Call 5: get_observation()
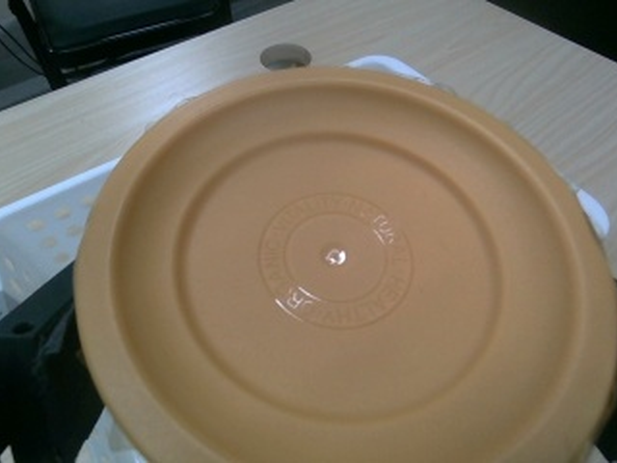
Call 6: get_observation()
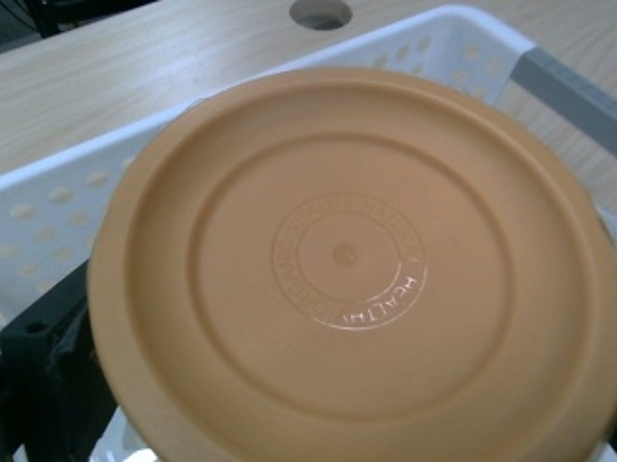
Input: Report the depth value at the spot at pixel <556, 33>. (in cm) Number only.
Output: 33.1
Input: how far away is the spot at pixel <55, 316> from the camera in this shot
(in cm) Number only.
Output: 6.4
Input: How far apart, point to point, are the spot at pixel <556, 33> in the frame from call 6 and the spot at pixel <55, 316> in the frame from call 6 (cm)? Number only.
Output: 39.2
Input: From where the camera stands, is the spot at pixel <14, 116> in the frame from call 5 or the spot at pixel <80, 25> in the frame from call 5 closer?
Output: spot at pixel <14, 116> in the frame from call 5
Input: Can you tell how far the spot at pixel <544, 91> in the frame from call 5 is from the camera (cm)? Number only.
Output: 38.8
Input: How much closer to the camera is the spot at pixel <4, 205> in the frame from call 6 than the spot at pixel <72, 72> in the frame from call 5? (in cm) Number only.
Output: 72.5
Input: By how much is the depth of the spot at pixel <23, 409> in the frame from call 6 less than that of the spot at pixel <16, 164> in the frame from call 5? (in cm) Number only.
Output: 24.4
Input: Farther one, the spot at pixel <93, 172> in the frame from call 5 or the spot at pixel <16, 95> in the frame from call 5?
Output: spot at pixel <16, 95> in the frame from call 5
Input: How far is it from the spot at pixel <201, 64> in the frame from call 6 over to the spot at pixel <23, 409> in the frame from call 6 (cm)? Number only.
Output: 26.9
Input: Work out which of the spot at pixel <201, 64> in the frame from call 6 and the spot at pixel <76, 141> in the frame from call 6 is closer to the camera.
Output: spot at pixel <76, 141> in the frame from call 6
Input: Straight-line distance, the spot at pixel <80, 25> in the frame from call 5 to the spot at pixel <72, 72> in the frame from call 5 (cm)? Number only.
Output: 9.9
